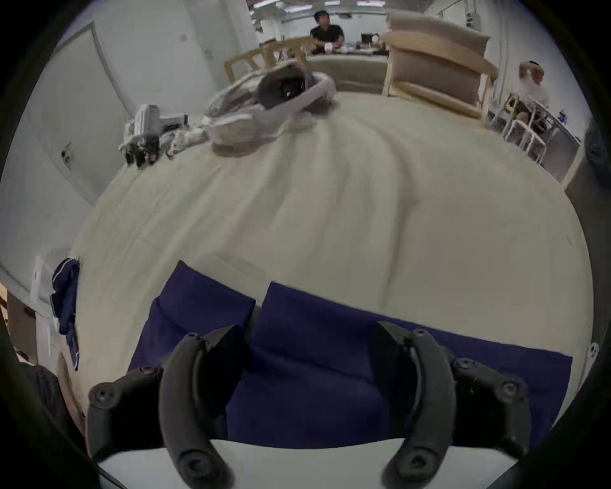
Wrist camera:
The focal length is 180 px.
* **the surface at [356, 312] camera range:** 11 centimetres.
* **greater camera distance (the surface at [232, 128], the surface at [295, 126]):** The surface at [295, 126].
* **the surface at [270, 207] depth from viewpoint:** 18 centimetres.
* **dist the surface at [295, 126] to the surface at [270, 207]:** 19 centimetres.
* **the surface at [225, 248] camera range:** 17 centimetres.
* **3D dist the surface at [292, 209] to the surface at [446, 202]:** 17 centimetres.
* **the surface at [292, 209] distance from viewpoint:** 18 centimetres.
